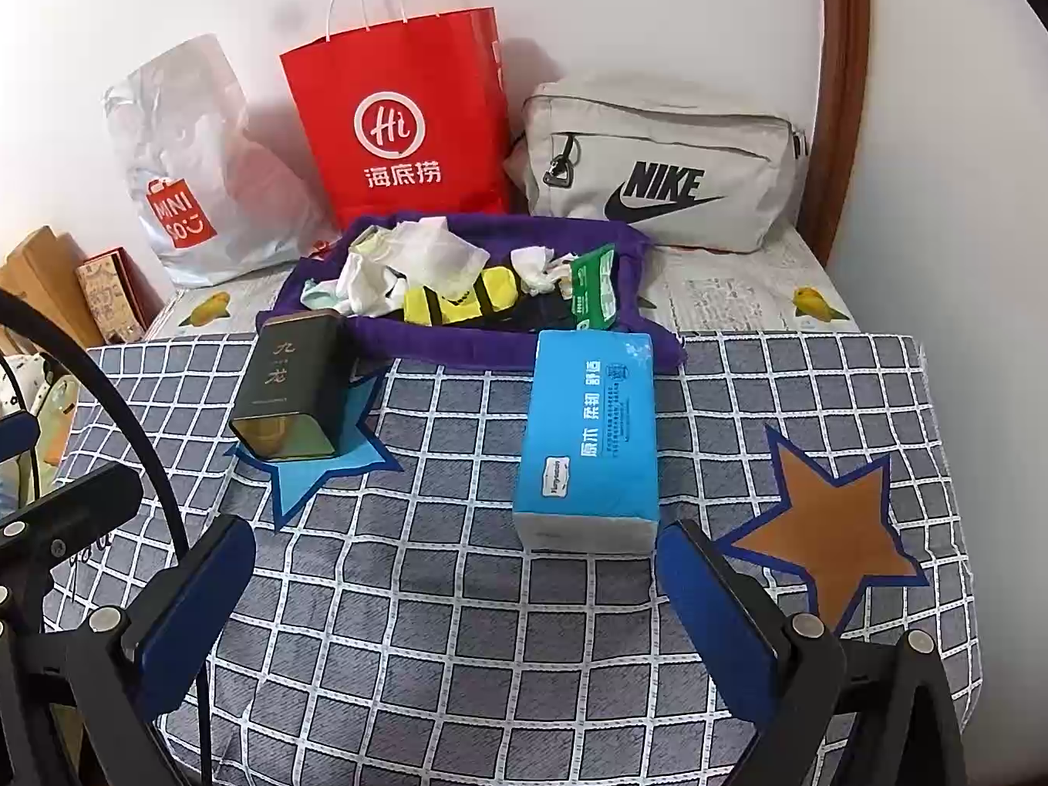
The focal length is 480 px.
the blue tissue pack at (586, 484) distance from viewpoint	269 millimeters
the white Nike bag at (676, 160) distance from viewpoint	444 millimeters
required jaw opening for the blue tissue pack at (586, 484)	84 millimeters
distance the blue tissue pack at (586, 484) to the white Nike bag at (676, 160)	391 millimeters
